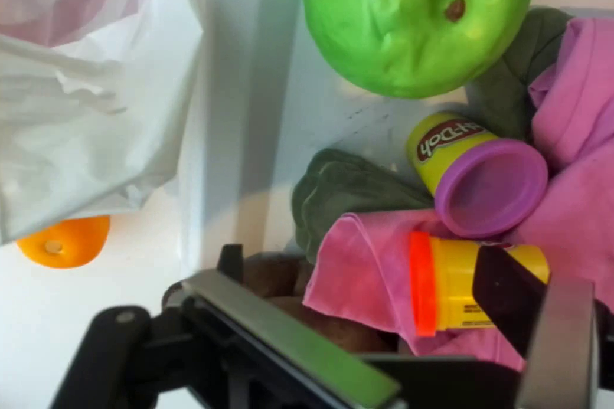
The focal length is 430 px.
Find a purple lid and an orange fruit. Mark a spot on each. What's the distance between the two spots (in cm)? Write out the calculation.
Purple lid: pixel (493, 182), depth ≈ 20.3 cm
Orange fruit: pixel (65, 245), depth ≈ 37.4 cm
Difference in the image plane ≈ 28.8 cm
Depth difference = 37.4 - 20.3 = 17.1 cm
Distance = √(difference in the image plane² + depth difference²) = √(28.8² + 17.1²) = 33.5 cm
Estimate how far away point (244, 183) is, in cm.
24.0
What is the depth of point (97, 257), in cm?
43.9
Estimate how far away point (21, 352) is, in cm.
49.8
